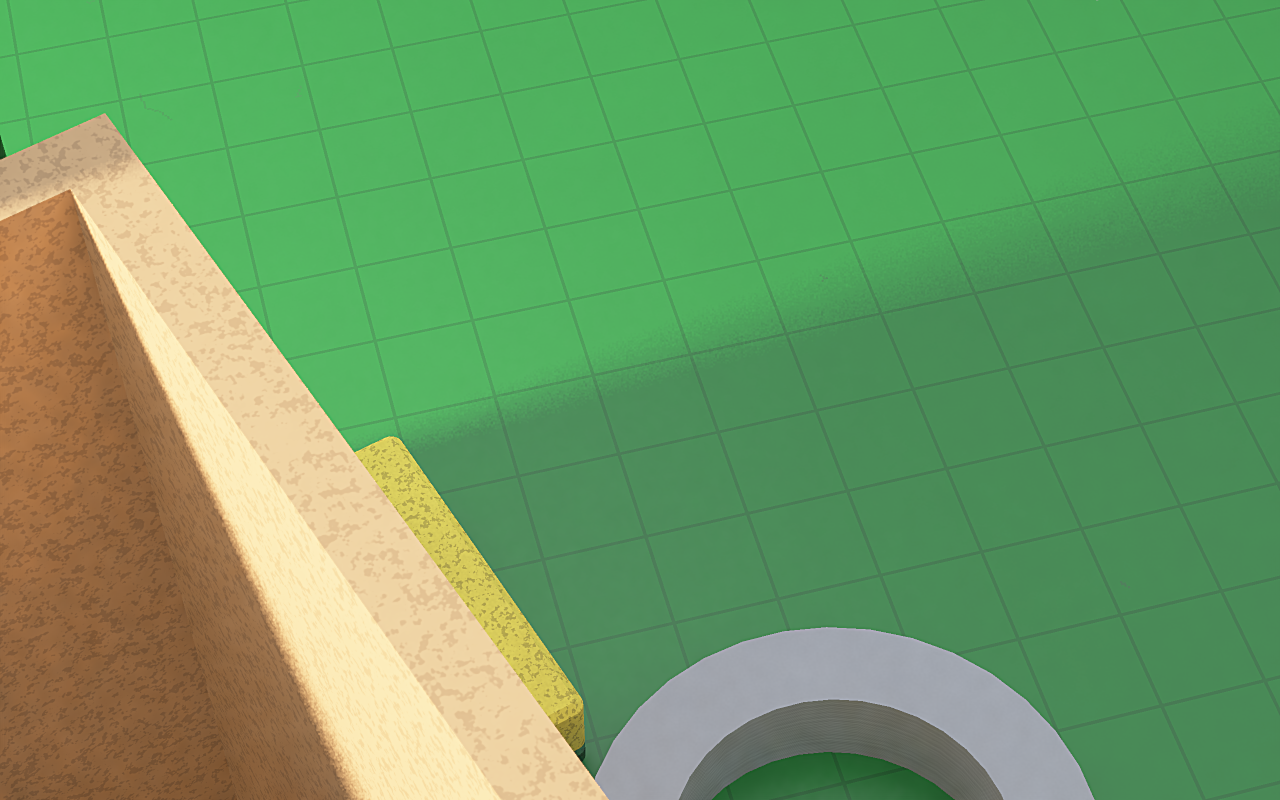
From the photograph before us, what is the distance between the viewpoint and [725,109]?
0.72 metres

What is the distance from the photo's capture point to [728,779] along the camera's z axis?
591 millimetres

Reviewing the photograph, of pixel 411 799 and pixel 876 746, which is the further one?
pixel 876 746

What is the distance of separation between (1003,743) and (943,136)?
210 mm

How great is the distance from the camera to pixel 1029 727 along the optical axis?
1.885 feet

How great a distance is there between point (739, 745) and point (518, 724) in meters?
0.24

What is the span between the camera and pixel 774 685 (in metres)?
0.58

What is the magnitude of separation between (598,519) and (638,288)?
0.08 meters

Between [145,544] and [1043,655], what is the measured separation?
0.23 m

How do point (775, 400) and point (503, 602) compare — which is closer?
point (503, 602)

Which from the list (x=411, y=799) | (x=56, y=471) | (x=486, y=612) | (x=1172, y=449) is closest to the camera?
(x=411, y=799)

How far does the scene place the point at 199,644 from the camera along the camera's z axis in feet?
1.69

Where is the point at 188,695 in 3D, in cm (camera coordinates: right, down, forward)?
(-9.4, 6.2, 53.3)

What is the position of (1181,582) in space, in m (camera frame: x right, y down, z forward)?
(0.133, 0.045, 0.626)

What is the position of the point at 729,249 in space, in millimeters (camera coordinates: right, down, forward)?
(24, -41, 692)

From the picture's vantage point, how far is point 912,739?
1.918ft

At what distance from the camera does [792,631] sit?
0.59 metres

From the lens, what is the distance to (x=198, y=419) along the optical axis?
40.7 centimetres

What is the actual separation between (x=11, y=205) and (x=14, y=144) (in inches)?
12.59

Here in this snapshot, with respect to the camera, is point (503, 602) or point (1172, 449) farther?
point (1172, 449)

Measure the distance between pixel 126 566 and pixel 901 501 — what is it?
22.4 centimetres

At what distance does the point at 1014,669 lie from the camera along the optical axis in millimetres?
612

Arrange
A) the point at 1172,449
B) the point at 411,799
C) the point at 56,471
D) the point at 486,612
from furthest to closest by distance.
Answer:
the point at 1172,449
the point at 486,612
the point at 56,471
the point at 411,799
